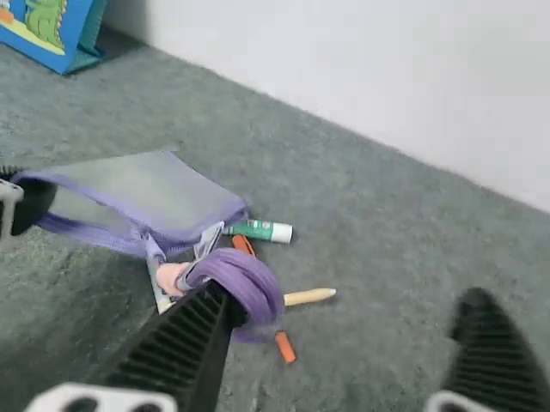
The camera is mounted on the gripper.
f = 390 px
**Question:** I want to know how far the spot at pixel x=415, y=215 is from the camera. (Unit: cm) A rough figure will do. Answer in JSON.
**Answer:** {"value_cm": 49}

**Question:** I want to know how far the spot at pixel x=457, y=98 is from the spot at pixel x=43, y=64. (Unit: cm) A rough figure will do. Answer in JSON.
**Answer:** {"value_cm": 57}

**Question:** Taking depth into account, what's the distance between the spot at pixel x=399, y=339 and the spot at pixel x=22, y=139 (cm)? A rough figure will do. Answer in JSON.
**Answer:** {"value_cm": 48}

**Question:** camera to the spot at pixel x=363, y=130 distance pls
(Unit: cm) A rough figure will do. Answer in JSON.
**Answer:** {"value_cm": 59}

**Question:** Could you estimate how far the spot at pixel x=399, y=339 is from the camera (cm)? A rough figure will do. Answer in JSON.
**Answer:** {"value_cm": 38}

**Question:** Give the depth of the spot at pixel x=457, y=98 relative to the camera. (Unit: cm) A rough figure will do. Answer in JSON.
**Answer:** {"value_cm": 50}

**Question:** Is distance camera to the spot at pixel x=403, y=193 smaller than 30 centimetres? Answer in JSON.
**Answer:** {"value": false}

